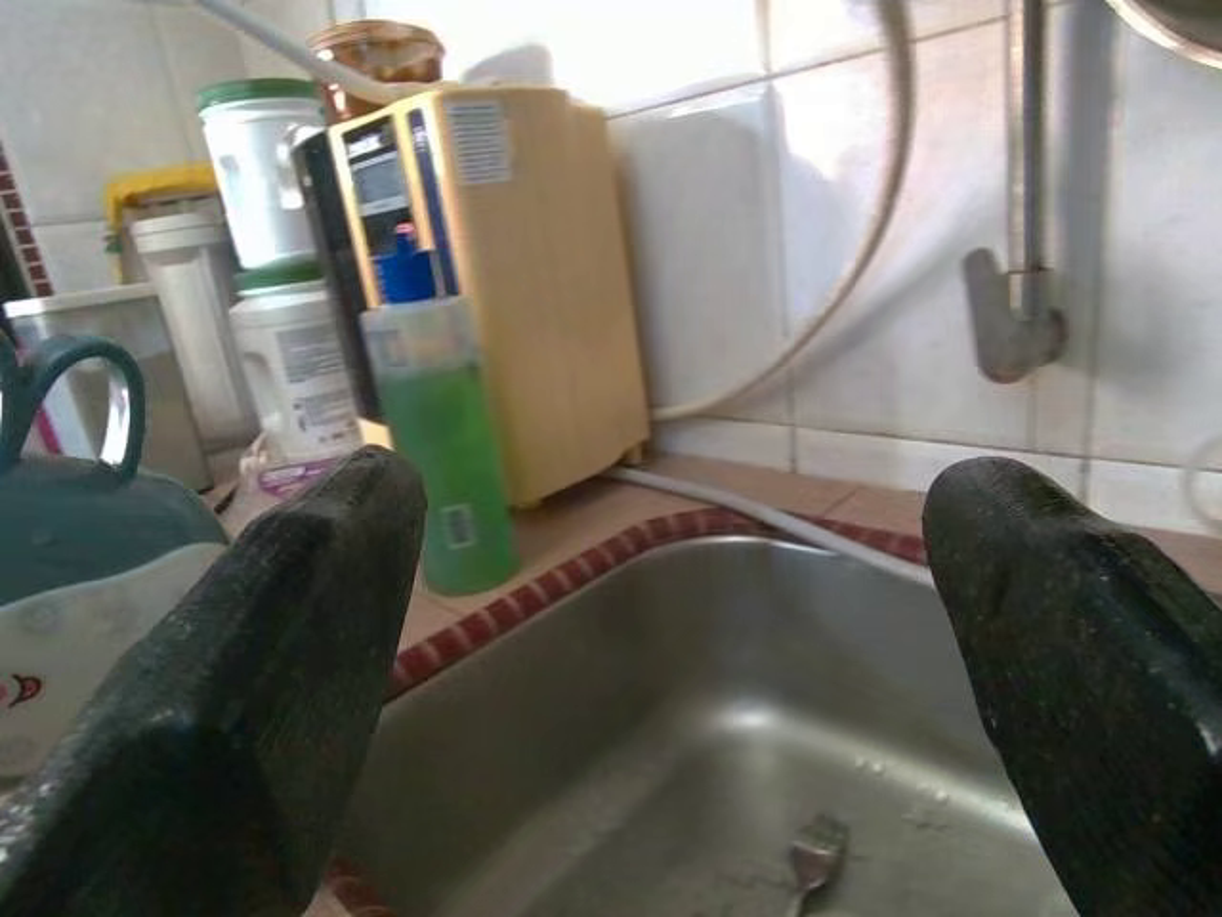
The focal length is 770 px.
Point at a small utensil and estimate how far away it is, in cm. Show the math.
Location: (818, 856)
Edges: (789, 850), (834, 878)
Size in the image = √((834 - 789)² + (878 - 850)²) = 53 px
Actual size ≈ 2.8 cm
Distance from the camera = focal length · actual size / size in the image = 770 · 2.8 / 53 = 40.7 cm
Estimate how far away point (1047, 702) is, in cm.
7.3
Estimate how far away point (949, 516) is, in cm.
9.3
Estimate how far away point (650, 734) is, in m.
0.51
